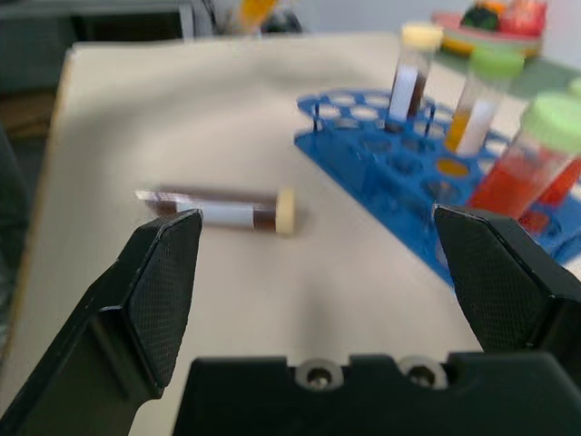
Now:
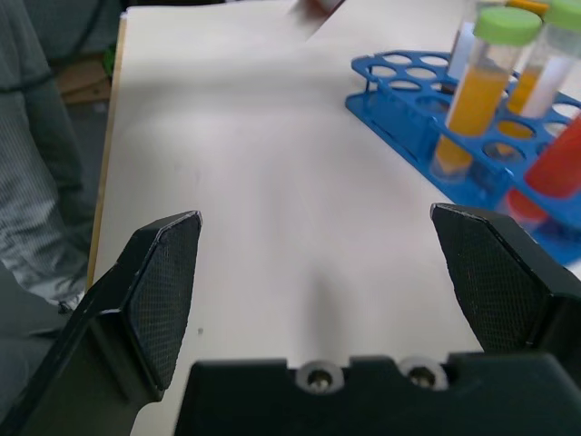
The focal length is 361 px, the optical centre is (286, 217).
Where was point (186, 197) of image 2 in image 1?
hidden
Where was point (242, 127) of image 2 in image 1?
[190, 166]
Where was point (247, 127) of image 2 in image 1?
[195, 166]
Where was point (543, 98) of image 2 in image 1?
[474, 137]
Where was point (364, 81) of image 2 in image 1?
[310, 120]
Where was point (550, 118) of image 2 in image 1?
[482, 155]
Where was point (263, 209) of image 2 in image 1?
[208, 251]
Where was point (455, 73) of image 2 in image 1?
[395, 112]
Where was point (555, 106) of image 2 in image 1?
[485, 144]
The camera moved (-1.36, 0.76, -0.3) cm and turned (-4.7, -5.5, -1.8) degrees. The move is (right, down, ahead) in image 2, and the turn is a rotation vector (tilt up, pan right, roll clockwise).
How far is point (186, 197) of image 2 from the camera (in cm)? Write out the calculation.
Same point in image 1: hidden, so can't triangulate
Depth by eye ≈ 26.3 cm
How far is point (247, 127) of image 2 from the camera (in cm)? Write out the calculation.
Same point in image 1: (195, 166)
Lens distortion: small
Without the rotation = (195, 166) rotated by (4.7, 5.5, 1.8) degrees = (232, 134)
Disparity in x = 232 - 247 = -15 px
Pixels from centre = 232 - 286 = -54 px
Depth = (focal length · move right - pixels from centre · move ahead) / disparity = (361 · (-1.36) - (-54) · (-0.3)) / (-15) = (-490.96 - 16.2) / (-15) = -507.16 / (-15) = 33.8 cm
